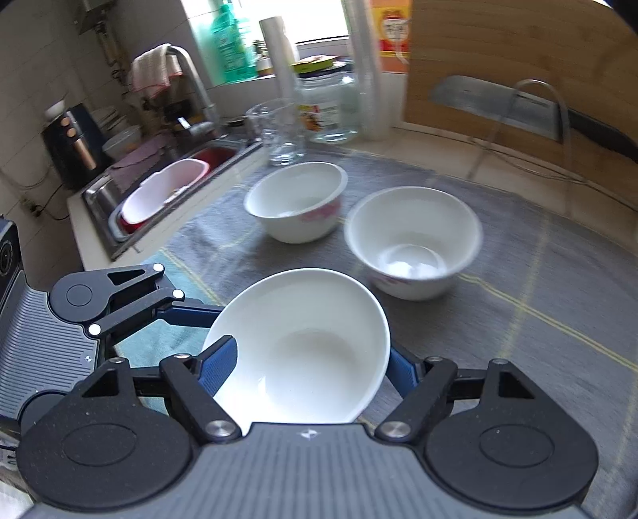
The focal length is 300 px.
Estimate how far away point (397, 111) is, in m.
0.445
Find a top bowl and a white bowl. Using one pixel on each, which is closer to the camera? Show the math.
Top bowl: at (295, 202), depth ≈ 34.9 cm
White bowl: at (415, 238), depth ≈ 27.6 cm
Compare the depths: 27.6 < 34.9
Closer to the camera: white bowl
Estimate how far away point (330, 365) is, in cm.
14.4
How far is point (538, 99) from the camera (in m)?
0.218
